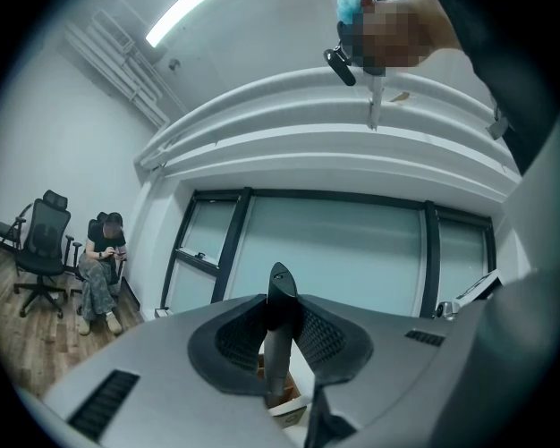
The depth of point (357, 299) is 32 inches.
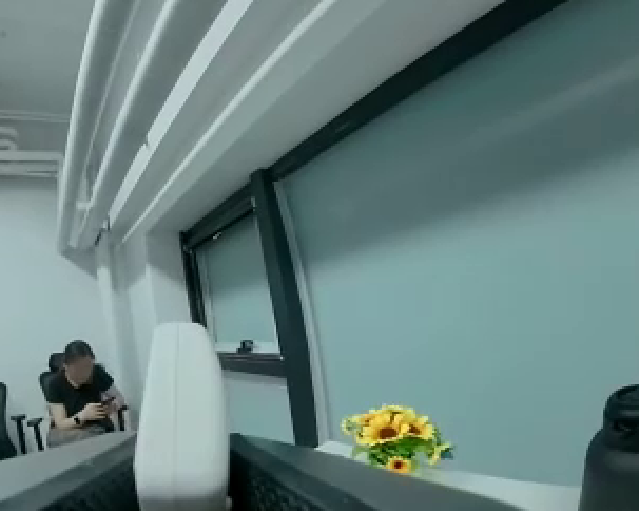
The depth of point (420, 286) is 42 inches.
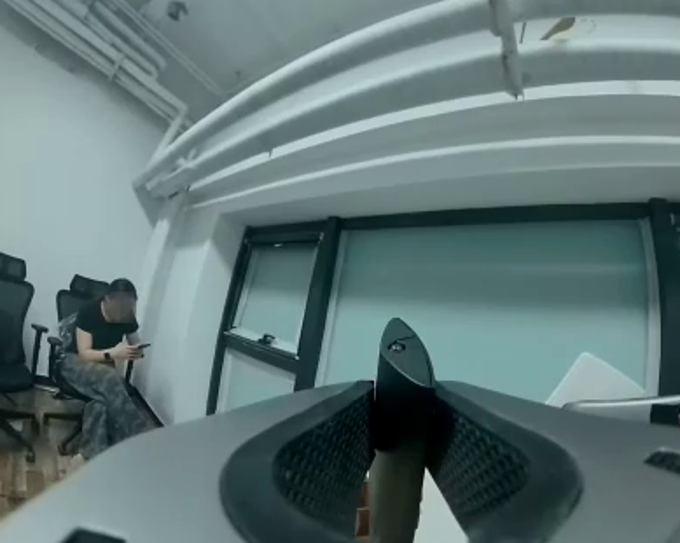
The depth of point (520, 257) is 39 inches.
